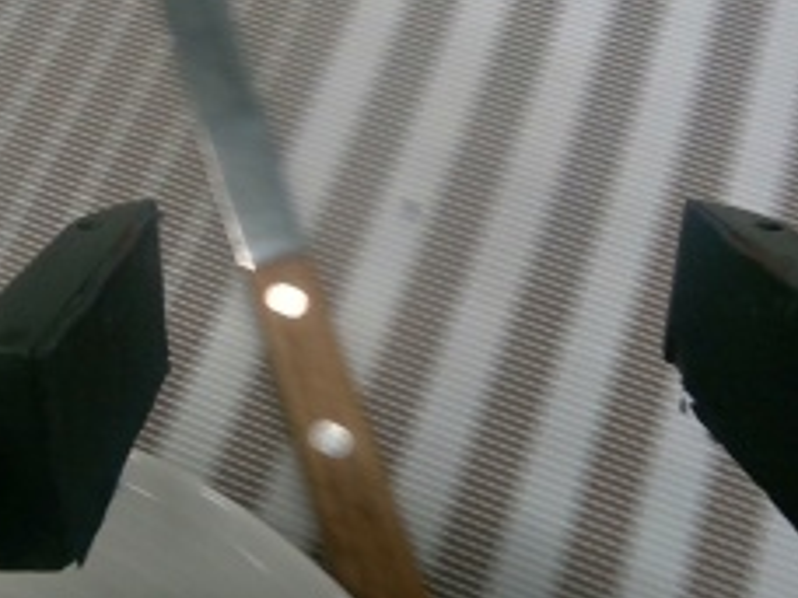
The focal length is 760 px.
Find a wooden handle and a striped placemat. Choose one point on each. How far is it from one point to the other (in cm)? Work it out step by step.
Wooden handle: pixel (369, 547), depth ≈ 14.4 cm
Striped placemat: pixel (558, 57), depth ≈ 17.3 cm
Difference in the image plane ≈ 10.8 cm
Depth difference = 17.3 - 14.4 = 2.9 cm
Straight-line distance = √(difference in the image plane² + depth difference²) = √(10.8² + 2.9²) = 11.2 cm
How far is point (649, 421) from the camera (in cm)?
15.0
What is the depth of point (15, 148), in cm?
17.1
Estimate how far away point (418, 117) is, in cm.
17.0
